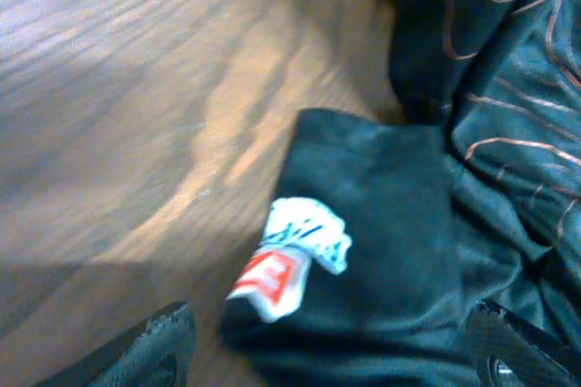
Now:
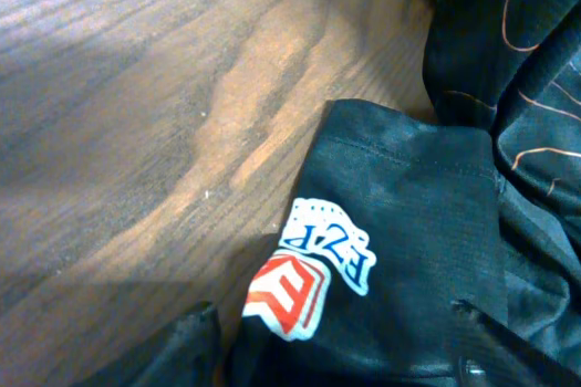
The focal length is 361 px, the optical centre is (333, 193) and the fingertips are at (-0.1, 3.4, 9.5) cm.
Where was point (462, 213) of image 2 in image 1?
[418, 200]
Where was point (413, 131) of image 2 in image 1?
[373, 132]
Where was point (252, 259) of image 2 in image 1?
[245, 244]
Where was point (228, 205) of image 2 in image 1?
[224, 200]
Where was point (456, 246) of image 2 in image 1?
[415, 227]
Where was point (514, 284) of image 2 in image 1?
[471, 257]
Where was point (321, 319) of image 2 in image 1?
[303, 295]
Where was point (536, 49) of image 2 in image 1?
[475, 56]
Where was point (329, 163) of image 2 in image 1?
[304, 164]
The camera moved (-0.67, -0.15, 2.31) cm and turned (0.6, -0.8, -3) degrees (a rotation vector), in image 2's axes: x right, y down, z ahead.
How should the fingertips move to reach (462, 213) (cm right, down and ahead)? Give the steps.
In image 1: (418, 200)
Lens distortion: small
Without the rotation = (418, 200) rotated by (-0.6, 0.8, 3) degrees = (423, 208)
Parallax in x = 423 - 462 = -39 px
Pixels from centre = 423 - 333 = 90 px
Depth = (focal length * move right - pixels from centre * move ahead) / parallax = (361 * (-0.67) - 90 * 2.31) / (-39) = (-241.87 - 207.9) / (-39) = -449.77 / (-39) = 11.5 cm
Right of the camera = (x - centre x) * depth / focal length = (462 - 333) * 11.5 / 361 = 4.1 cm
Down from the camera = (y - centre y) * depth / focal length = (213 - 193) * 11.5 / 361 = 0.6 cm
From the fingertips = (right, down, depth) - fingertips = (4.1, 0.6, 11.5) - (-0.1, 3.4, 9.5) = (4.2, -2.8, 2.0) cm
Would closing now pinch that exact spot? no
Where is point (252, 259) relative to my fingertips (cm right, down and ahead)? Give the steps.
In image 1: (245, 244)
Lens distortion: small
Without the rotation = (245, 244) rotated by (-0.6, 0.8, 3) degrees = (248, 243)
Parallax in y = 243 - 259 = -16 px
Pixels from centre = 243 - 193 = 50 px
Depth = (focal length * move down - pixels from centre * move ahead) / parallax = (361 * (-0.15) - 50 * 2.31) / (-16) = (-54.15 - 115.5) / (-16) = -169.65 / (-16) = 10.6 cm
Right of the camera = (x - centre x) * depth / focal length = (252 - 333) * 10.6 / 361 = -2.4 cm
Down from the camera = (y - centre y) * depth / focal length = (259 - 193) * 10.6 / 361 = 1.9 cm
From the fingertips = (right, down, depth) - fingertips = (-2.4, 1.9, 10.6) - (-0.1, 3.4, 9.5) = (-2.3, -1.5, 1.1) cm
Would closing now pinch that exact spot? no
